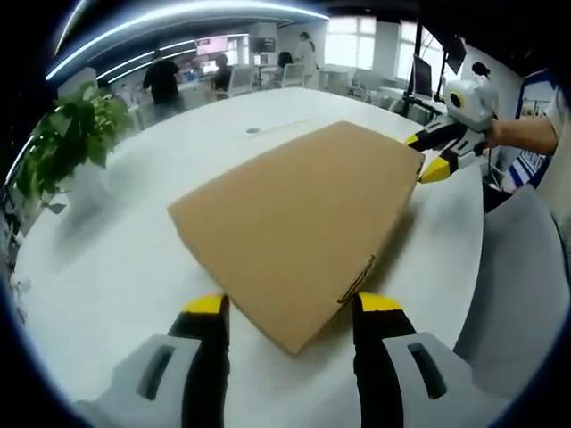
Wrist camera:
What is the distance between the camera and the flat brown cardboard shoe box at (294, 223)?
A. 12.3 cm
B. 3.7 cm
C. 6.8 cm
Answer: A
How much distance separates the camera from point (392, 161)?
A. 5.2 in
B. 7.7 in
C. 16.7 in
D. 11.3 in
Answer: B
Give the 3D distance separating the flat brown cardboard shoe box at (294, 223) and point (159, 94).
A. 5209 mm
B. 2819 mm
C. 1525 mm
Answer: B
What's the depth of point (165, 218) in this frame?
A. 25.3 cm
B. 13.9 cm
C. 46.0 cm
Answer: A
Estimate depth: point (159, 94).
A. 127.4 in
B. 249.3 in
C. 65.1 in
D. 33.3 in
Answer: C
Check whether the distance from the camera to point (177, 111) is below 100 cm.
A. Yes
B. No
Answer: B
